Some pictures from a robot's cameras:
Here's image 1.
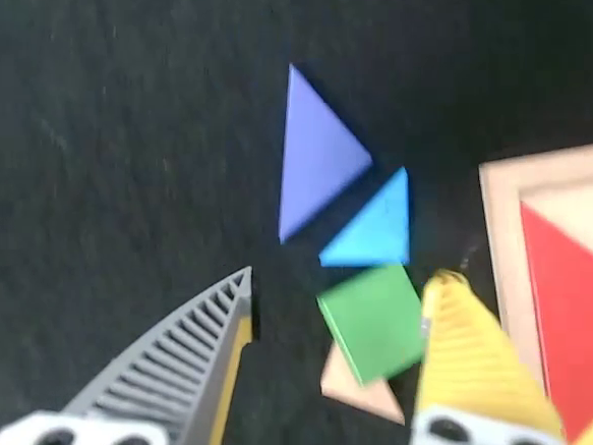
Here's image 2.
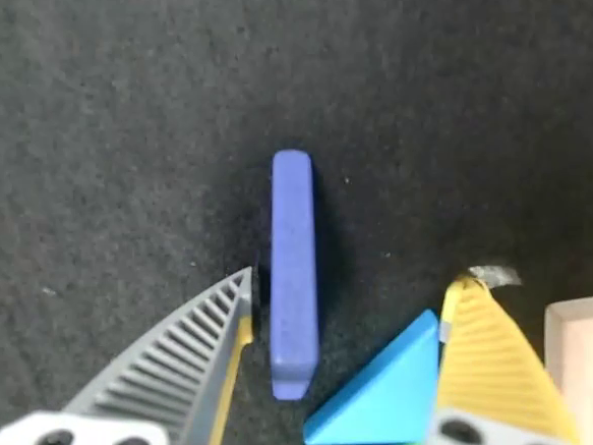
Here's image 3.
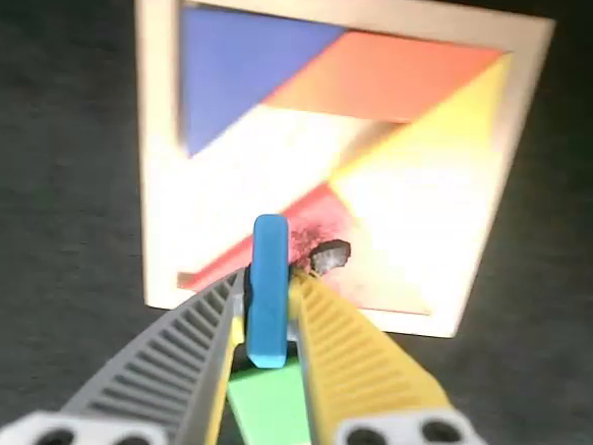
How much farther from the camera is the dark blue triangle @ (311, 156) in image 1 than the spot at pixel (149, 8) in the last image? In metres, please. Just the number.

0.045

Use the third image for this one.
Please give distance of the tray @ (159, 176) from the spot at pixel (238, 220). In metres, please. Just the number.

0.032

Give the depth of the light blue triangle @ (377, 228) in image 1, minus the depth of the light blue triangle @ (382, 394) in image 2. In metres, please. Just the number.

0.059

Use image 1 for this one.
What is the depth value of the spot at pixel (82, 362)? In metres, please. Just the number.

0.199

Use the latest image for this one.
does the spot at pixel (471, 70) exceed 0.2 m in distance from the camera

No.

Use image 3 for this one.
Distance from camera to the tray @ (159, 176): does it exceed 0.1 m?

Yes.

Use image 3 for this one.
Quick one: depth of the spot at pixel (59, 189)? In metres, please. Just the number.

0.163

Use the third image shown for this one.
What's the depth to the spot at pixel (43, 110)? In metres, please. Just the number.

0.149

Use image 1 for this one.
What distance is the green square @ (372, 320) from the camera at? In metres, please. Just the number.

0.167

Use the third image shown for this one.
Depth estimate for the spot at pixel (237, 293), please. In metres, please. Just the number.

0.113

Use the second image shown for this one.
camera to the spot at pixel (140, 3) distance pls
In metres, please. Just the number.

0.094

